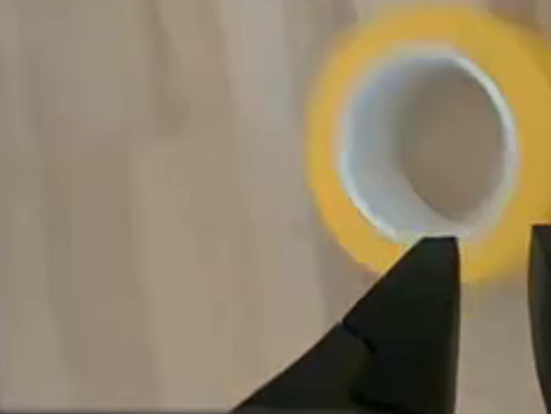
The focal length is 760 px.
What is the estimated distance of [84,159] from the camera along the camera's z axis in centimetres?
26.5

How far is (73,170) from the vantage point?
0.883 feet

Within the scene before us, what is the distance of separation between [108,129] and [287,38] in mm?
78

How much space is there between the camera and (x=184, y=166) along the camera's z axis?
0.236 m

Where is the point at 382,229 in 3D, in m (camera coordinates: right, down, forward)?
(0.024, 0.005, 0.165)

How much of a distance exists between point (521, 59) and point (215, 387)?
0.140m

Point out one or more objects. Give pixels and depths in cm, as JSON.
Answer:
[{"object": "yellow tape roll", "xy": [449, 154], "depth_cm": 17.8}]

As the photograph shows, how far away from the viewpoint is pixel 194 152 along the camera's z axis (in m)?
0.232

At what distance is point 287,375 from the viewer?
2.63 inches

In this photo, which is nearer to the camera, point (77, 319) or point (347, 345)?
point (347, 345)

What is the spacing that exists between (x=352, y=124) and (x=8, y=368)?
0.188 m

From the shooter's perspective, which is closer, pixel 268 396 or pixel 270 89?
pixel 268 396

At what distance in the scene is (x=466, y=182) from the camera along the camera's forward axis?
0.577 feet

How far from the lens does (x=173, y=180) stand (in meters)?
0.239

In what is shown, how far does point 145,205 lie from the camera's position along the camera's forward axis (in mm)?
248

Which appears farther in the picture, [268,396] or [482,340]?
[482,340]

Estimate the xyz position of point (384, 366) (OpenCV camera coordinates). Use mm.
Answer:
(10, 14, 66)

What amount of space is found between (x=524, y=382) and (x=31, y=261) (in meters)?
0.184
